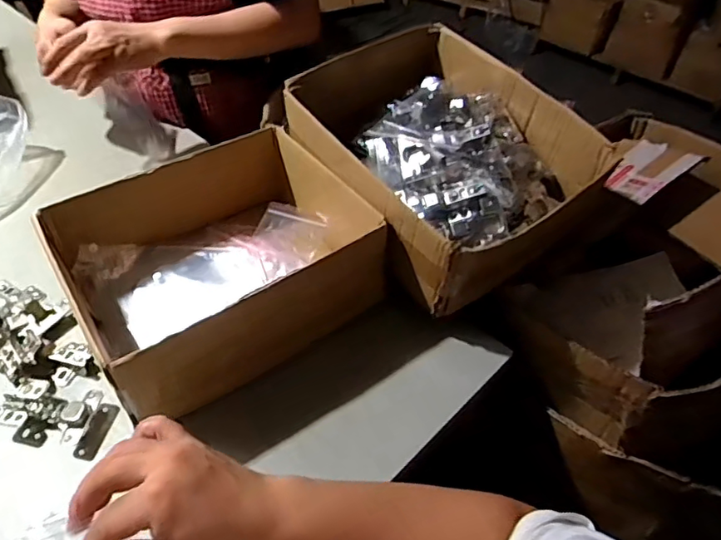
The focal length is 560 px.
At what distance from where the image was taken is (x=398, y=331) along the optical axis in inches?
26.48

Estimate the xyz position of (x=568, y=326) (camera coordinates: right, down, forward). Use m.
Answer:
(0.259, 0.071, 0.704)

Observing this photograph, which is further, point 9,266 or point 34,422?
point 9,266

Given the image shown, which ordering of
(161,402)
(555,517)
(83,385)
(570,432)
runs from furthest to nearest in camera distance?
(570,432), (83,385), (161,402), (555,517)

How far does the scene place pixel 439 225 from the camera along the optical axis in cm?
64.4

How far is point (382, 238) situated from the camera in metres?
0.607

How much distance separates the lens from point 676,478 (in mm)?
620

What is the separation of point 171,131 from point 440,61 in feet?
1.527

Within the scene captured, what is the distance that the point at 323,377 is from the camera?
0.667m

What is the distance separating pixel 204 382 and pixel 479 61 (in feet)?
1.752

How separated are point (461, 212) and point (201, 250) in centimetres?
32.6

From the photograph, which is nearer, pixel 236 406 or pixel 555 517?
pixel 555 517

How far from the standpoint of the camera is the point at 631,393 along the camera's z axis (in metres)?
0.588

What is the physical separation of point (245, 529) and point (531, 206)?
0.492 metres

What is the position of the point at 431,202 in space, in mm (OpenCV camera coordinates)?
(80, -78, 642)

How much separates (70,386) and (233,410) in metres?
0.178

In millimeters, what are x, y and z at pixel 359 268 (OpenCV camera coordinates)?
(-2, -1, 611)

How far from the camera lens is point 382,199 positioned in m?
0.597

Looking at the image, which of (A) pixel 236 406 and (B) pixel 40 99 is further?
(B) pixel 40 99

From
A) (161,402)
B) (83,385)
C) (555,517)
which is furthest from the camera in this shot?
(83,385)

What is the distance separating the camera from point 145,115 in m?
0.840

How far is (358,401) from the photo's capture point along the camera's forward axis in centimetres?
59.5

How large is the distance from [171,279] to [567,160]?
0.513 m
